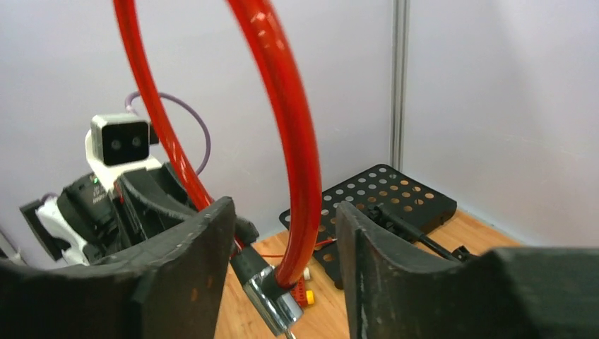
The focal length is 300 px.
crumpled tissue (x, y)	Not found.
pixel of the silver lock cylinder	(x=282, y=300)
